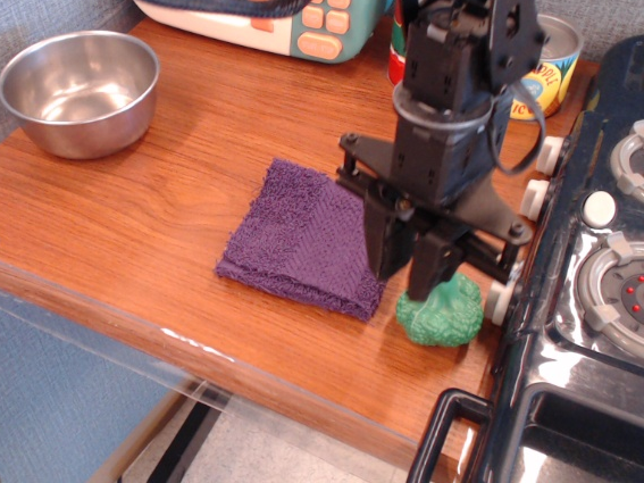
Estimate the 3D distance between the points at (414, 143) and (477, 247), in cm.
5.6
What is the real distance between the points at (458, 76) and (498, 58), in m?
0.015
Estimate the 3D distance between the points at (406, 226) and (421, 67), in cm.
8.9
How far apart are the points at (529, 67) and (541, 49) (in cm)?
0.8
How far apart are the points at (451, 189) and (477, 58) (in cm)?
6.2
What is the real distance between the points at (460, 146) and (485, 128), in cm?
1.8
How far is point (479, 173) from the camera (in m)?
0.312
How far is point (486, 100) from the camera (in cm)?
28.0
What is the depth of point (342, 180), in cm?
35.2
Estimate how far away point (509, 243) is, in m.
0.286
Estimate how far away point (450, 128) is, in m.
0.270
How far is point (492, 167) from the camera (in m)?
0.319
